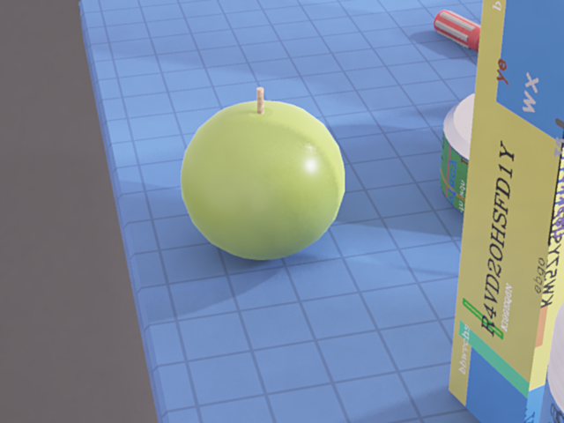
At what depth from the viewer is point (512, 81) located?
0.294m

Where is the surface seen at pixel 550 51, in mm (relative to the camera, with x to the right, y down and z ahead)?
(68, -41, 276)

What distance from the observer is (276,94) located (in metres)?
0.564

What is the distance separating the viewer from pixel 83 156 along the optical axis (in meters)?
2.194

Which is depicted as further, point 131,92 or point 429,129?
point 131,92

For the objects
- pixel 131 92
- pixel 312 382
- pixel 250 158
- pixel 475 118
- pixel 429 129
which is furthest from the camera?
pixel 131 92

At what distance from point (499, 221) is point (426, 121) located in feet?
0.740

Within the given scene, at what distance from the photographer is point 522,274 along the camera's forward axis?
0.314m

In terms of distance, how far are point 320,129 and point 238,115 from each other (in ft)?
0.106

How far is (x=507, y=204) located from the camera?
31.1 centimetres

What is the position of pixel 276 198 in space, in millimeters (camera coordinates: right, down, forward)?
(-2, -5, 404)

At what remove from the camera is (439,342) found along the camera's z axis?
39.6 centimetres

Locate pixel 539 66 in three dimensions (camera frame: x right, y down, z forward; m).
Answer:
(0.067, -0.038, 0.282)

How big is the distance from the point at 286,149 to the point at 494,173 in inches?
4.39

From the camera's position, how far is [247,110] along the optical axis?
1.381ft

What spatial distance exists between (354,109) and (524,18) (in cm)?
26.9

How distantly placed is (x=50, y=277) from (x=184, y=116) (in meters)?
1.359

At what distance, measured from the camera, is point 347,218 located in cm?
46.6

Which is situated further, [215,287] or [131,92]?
[131,92]

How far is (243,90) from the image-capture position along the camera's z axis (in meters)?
0.569

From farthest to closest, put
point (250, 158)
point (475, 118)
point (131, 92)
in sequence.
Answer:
point (131, 92) → point (250, 158) → point (475, 118)

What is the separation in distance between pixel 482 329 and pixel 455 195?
0.415ft
